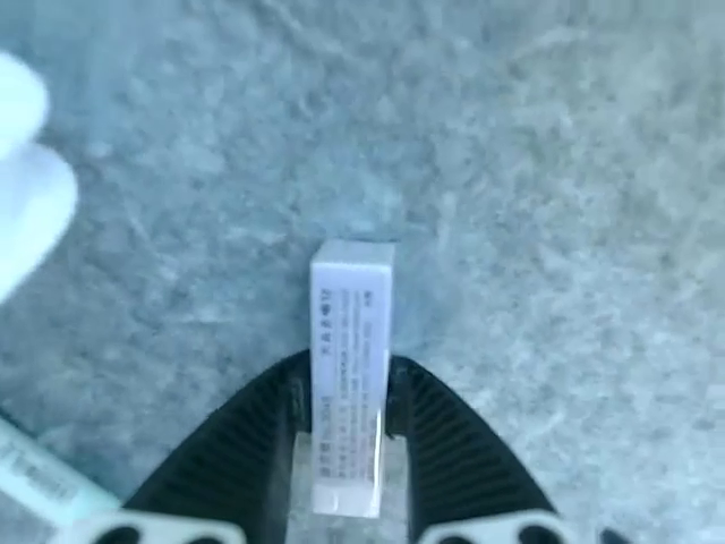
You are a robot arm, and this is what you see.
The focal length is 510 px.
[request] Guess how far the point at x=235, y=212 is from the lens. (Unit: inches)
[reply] Approximately 4.3 inches
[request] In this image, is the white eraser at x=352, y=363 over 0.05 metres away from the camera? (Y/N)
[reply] Y
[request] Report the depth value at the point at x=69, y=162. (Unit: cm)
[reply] Approximately 10.5 centimetres
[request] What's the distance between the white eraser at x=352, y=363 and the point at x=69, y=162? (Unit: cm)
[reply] Approximately 7.1 centimetres
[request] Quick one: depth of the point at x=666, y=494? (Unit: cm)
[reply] Approximately 13.2 centimetres
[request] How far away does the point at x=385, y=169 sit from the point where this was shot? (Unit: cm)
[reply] Approximately 10.5 centimetres
